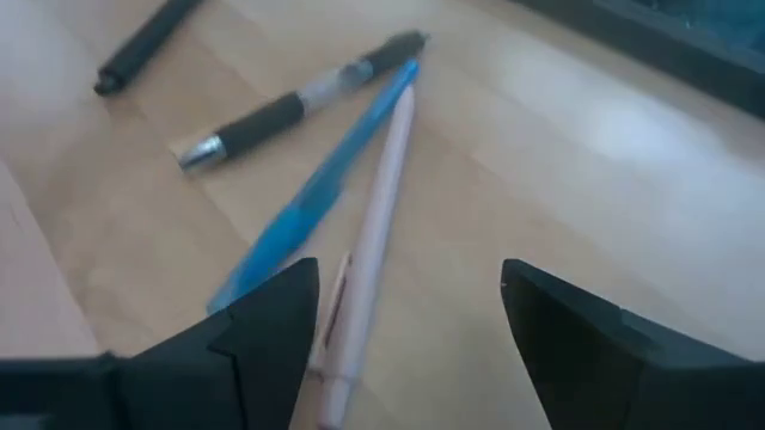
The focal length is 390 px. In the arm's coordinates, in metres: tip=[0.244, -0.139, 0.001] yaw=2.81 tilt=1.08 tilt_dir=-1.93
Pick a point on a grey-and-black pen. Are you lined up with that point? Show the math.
Grey-and-black pen: pixel (299, 98)
Going straight down, the gripper lands at: (413, 307)
Gap right in the picture: about -0.046 m
Gap up in the picture: about 0.089 m
Picture right, in the arm's axes = (cos(yaw), sin(yaw)) = (cos(2.81), sin(2.81)) = (-0.946, 0.326)
Picture up, in the arm's axes = (-sin(yaw), cos(yaw)) = (-0.326, -0.946)
Move = gap right * picture right + gap up * picture up = -0.046 * (-0.946, 0.326) + 0.089 * (-0.326, -0.946) = (0.015, -0.099) m
Target = tip + move = (0.244, -0.139) + (0.015, -0.099) = (0.259, -0.238) m
Length of the move = sqrt(0.015^2 + (-0.099)^2) = 0.100 m
Lined up (within 0.02 m)? 0.100 >= 0.02, so no
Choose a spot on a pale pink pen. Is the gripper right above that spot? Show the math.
Pale pink pen: pixel (363, 253)
Going straight down, the gripper lands at: (413, 307)
Gap right in the picture: about -0.016 m
Gap up in the picture: about 0.019 m
Picture right, in the arm's axes = (cos(yaw), sin(yaw)) = (cos(2.81), sin(2.81)) = (-0.946, 0.326)
Picture up, in the arm's axes = (-sin(yaw), cos(yaw)) = (-0.326, -0.946)
Move = gap right * picture right + gap up * picture up = -0.016 * (-0.946, 0.326) + 0.019 * (-0.326, -0.946) = (0.009, -0.023) m
Target = tip + move = (0.244, -0.139) + (0.009, -0.023) = (0.253, -0.162) m
Length of the move = sqrt(0.009^2 + (-0.023)^2) = 0.025 m
Lined up (within 0.02 m)? 0.025 >= 0.02, so no
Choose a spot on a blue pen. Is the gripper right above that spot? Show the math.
Blue pen: pixel (313, 195)
Going straight down, the gripper lands at: (413, 307)
Gap right in the picture: about -0.036 m
Gap up in the picture: about 0.042 m
Picture right, in the arm's axes = (cos(yaw), sin(yaw)) = (cos(2.81), sin(2.81)) = (-0.946, 0.326)
Picture up, in the arm's axes = (-sin(yaw), cos(yaw)) = (-0.326, -0.946)
Move = gap right * picture right + gap up * picture up = -0.036 * (-0.946, 0.326) + 0.042 * (-0.326, -0.946) = (0.020, -0.051) m
Target = tip + move = (0.244, -0.139) + (0.020, -0.051) = (0.264, -0.190) m
Length of the move = sqrt(0.020^2 + (-0.051)^2) = 0.055 m
Lined up (within 0.02 m)? 0.055 >= 0.02, so no
